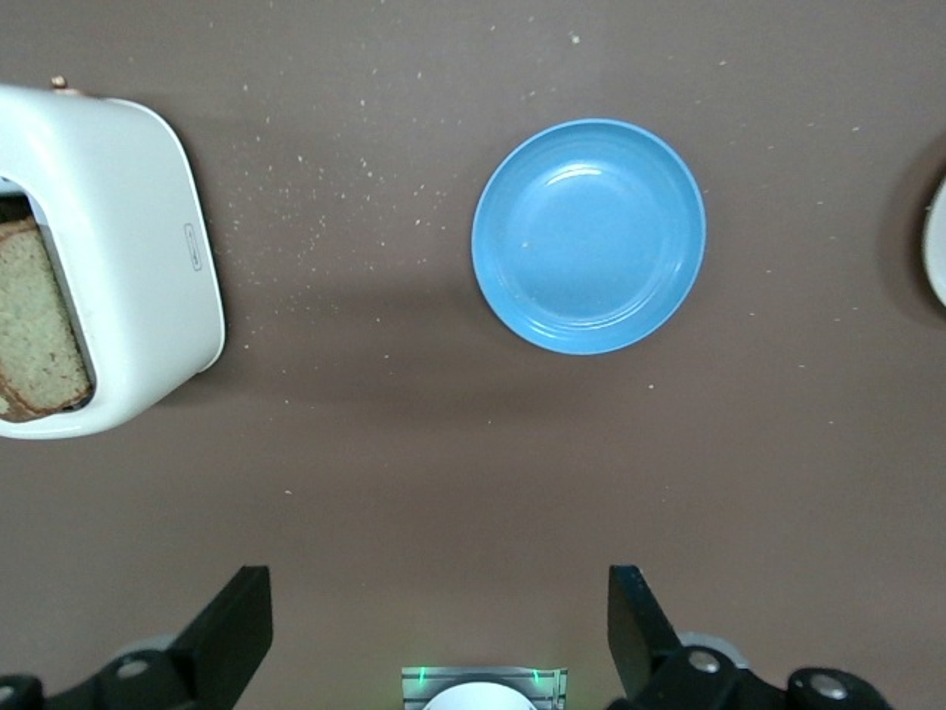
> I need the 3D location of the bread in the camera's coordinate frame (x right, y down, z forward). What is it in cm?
(-25.6, 0.9, 33.6)
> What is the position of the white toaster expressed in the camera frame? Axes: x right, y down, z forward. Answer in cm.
(-23.8, -12.3, 35.7)
